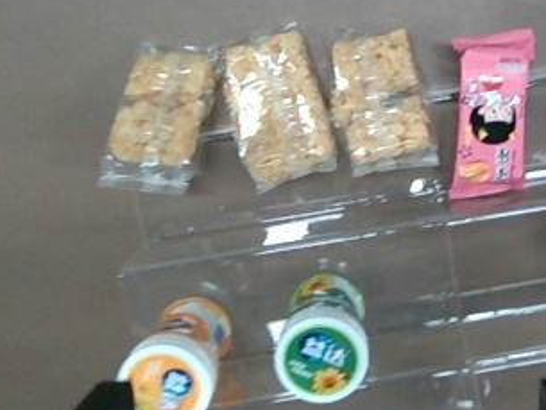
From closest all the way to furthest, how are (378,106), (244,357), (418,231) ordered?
(378,106) → (418,231) → (244,357)

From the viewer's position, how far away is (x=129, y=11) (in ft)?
1.82

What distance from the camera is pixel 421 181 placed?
55.0 centimetres

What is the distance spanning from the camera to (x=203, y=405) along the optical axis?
43.3 cm

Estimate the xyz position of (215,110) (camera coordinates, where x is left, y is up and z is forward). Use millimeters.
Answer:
(44, 76, 554)

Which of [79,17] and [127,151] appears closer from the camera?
[127,151]

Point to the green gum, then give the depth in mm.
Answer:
[321, 355], 419 mm

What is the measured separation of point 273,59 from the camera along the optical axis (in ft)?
1.71

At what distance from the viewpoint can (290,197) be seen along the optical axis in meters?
0.57

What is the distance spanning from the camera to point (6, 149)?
0.59 m

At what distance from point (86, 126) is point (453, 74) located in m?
0.30

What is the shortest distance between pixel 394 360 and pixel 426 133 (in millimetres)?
207

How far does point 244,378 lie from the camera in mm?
588

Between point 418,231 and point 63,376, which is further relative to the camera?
point 63,376

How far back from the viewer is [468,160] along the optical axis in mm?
485

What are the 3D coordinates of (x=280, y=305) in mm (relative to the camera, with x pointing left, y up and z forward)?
(-8, -82, 588)

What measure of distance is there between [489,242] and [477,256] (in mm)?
16

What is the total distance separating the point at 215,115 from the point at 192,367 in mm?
210
